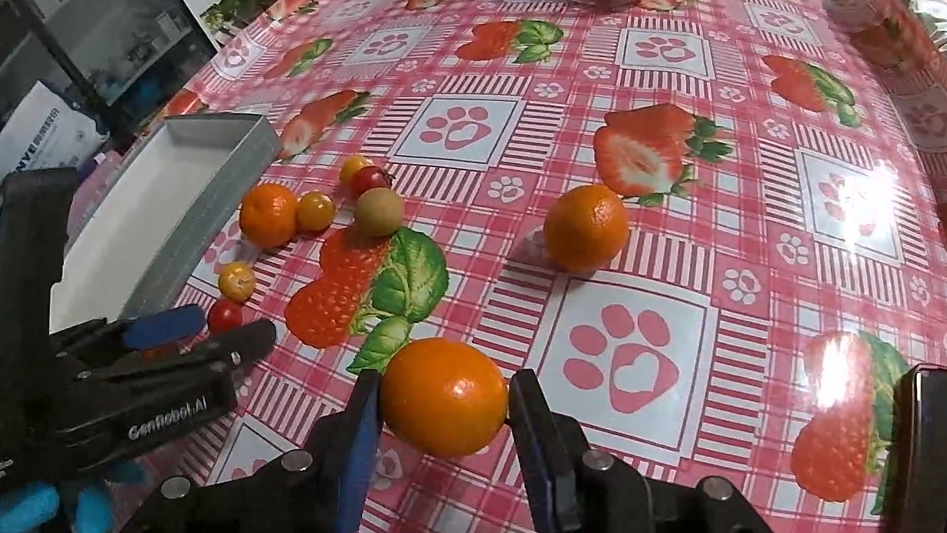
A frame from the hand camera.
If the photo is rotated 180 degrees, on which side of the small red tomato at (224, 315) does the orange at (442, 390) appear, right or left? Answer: left
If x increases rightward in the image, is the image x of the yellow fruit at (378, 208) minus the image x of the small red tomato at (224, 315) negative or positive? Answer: positive
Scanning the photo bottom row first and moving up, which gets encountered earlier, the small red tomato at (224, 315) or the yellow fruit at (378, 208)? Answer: the small red tomato
